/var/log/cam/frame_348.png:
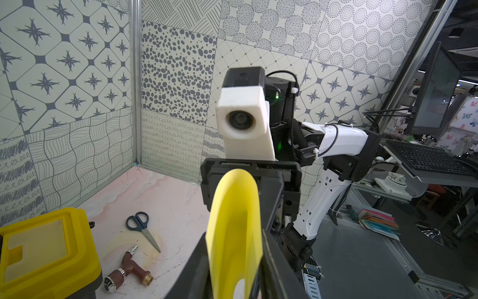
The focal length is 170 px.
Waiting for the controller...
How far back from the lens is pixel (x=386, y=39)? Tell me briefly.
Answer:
About 573 millimetres.
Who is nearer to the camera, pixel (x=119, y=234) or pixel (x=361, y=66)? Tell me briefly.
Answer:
Pixel (x=119, y=234) is closer to the camera.
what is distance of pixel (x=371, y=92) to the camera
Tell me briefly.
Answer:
Its depth is about 640 millimetres.
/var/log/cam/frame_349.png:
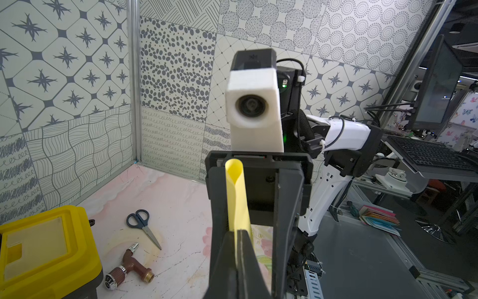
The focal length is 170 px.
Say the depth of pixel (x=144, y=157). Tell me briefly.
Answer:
Somewhere near 914 millimetres.
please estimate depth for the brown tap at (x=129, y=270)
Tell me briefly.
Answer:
Its depth is about 434 millimetres.
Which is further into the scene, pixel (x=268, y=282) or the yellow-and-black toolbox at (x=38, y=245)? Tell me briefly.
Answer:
Pixel (x=268, y=282), it's more distant.
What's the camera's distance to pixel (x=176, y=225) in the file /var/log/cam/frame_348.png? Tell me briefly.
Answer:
The camera is 605 millimetres from pixel (x=176, y=225) in the file /var/log/cam/frame_348.png.
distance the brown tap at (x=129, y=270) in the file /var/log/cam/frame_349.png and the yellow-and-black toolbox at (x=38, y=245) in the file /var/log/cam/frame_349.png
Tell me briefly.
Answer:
I'd say 205 millimetres.
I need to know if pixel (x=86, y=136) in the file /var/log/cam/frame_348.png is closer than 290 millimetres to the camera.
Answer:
no
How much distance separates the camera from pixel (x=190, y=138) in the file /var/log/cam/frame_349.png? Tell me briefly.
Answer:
Depth: 828 millimetres.
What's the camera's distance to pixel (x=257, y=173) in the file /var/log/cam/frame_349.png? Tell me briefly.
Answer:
The camera is 145 millimetres from pixel (x=257, y=173) in the file /var/log/cam/frame_349.png.
